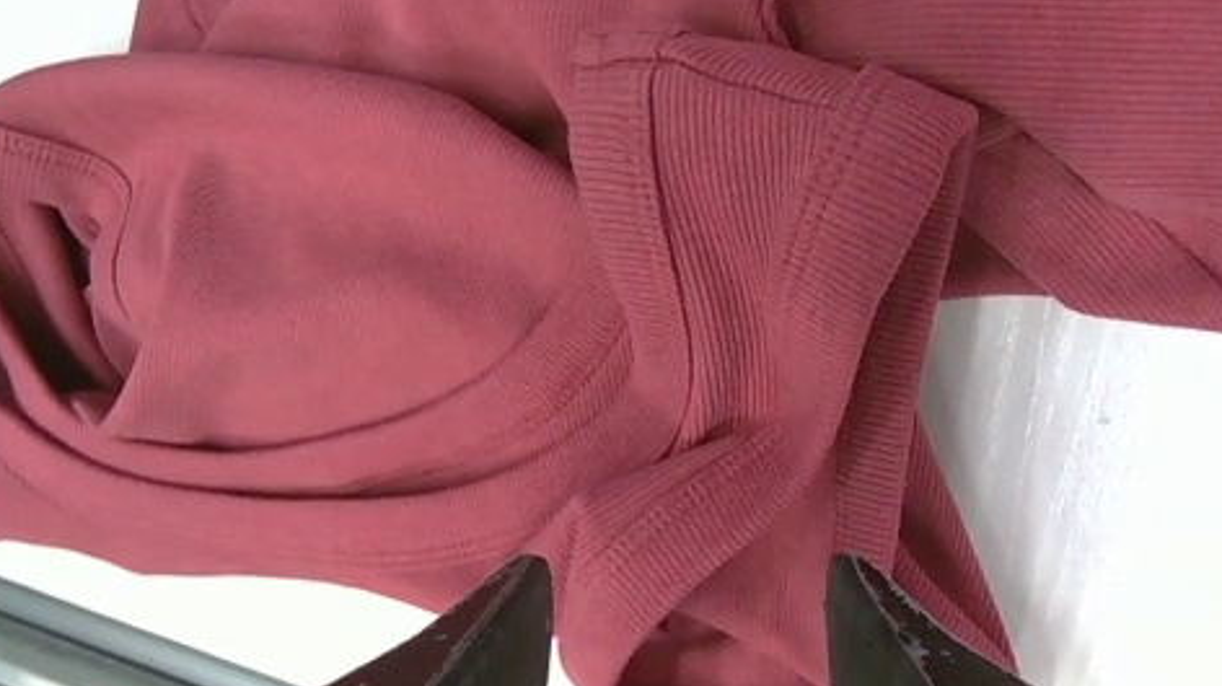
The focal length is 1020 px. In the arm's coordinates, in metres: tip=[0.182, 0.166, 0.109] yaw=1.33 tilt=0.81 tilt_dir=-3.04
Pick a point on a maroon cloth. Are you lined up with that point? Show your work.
Maroon cloth: pixel (524, 190)
Spot straight below the gripper: (785, 501)
Error right in the picture ≈ -0.063 m
Error up in the picture ≈ 0.064 m
Picture right, in the arm's axes = (cos(yaw), sin(yaw)) = (cos(1.33), sin(1.33)) = (0.238, 0.971)
Picture up, in the arm's axes = (-sin(yaw), cos(yaw)) = (-0.971, 0.238)
Move = error right × picture right + error up × picture up = -0.063 × (0.238, 0.971) + 0.064 × (-0.971, 0.238) = (-0.077, -0.046) m
Goal = tip + move = (0.182, 0.166) + (-0.077, -0.046) = (0.105, 0.120) m
Length of the move = √((-0.077)² + (-0.046)²) = 0.090 m
Lined up (within 0.02 m)? 0.090 ≥ 0.02, so no
